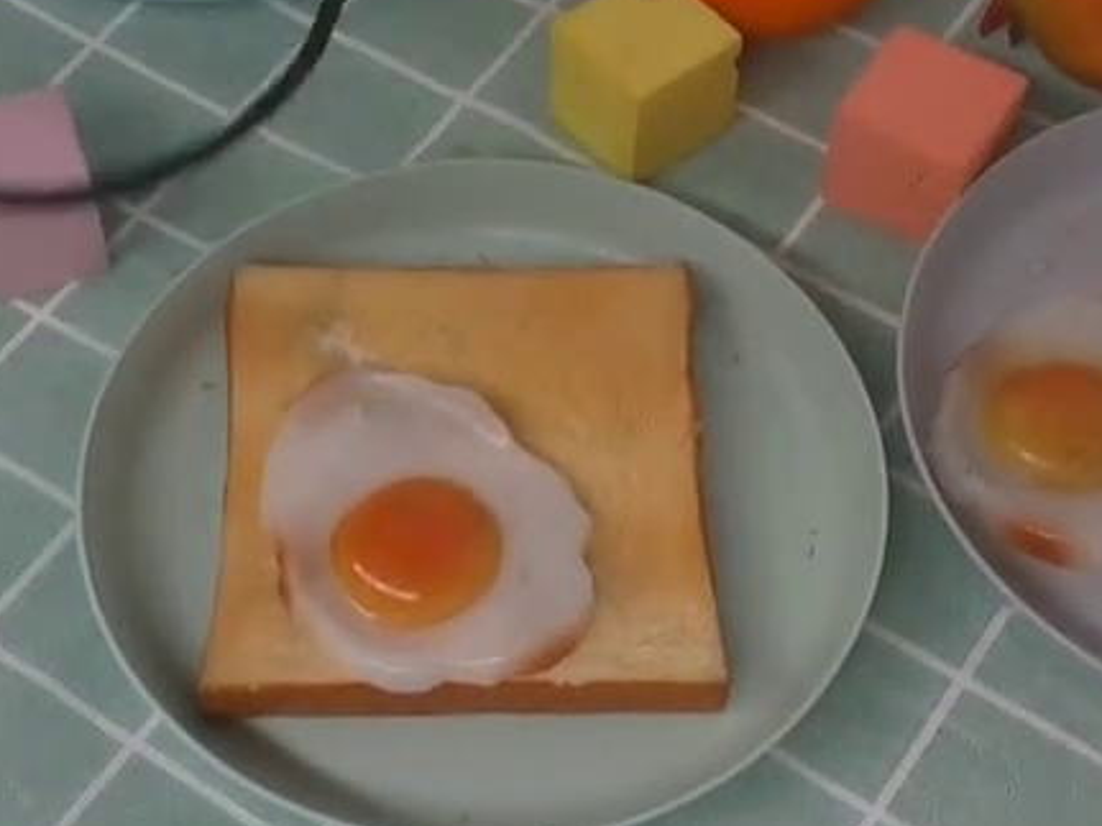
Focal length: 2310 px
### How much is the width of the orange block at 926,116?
3.8 centimetres.

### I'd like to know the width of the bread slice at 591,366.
11.0 centimetres.

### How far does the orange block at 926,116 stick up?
3.5 centimetres.

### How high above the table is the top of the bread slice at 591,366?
2.1 centimetres.

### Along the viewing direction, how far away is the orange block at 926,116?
57.3 centimetres.

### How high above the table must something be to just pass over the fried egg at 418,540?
2.6 centimetres.

